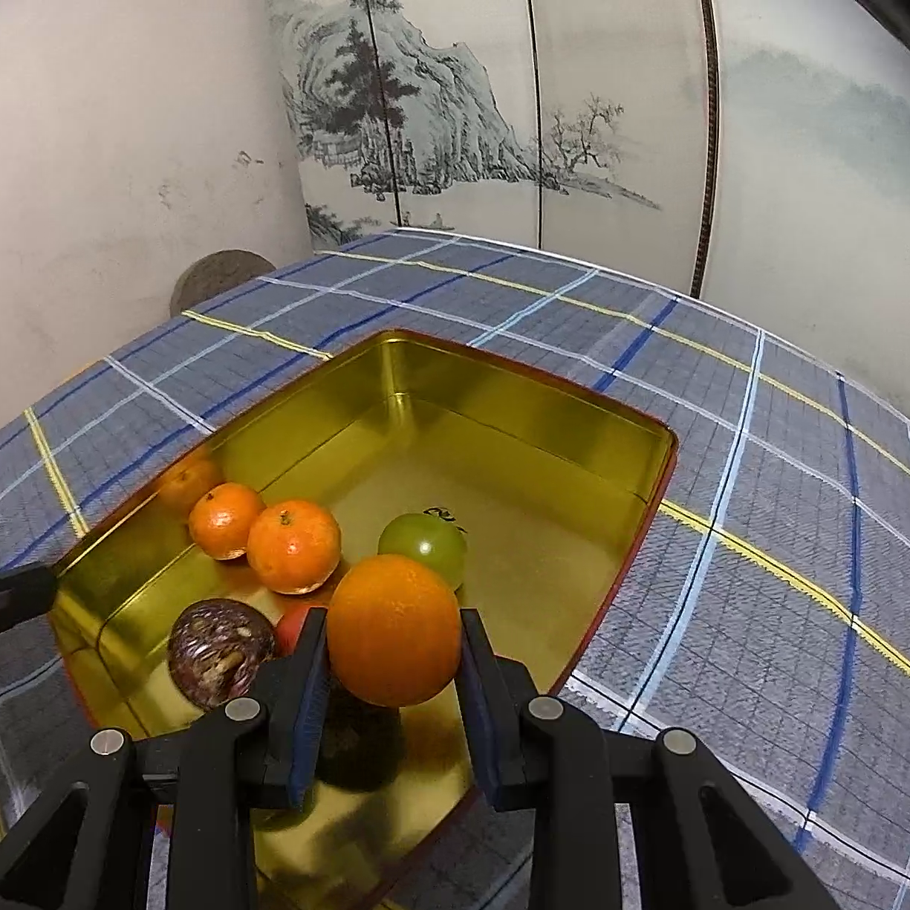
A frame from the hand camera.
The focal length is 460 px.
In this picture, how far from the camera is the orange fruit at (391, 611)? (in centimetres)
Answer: 9.7 centimetres
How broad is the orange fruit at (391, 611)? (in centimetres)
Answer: 3.0 centimetres
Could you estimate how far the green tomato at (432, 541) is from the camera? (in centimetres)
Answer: 16.6 centimetres
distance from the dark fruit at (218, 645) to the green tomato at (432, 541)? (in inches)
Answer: 3.3 inches
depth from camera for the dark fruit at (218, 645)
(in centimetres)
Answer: 12.7 centimetres
